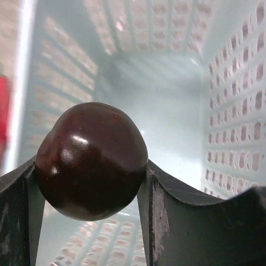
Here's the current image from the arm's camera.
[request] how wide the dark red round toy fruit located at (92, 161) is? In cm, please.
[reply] I'd estimate 5.5 centimetres.
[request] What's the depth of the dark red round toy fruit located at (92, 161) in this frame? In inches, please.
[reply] It's about 3.9 inches away.
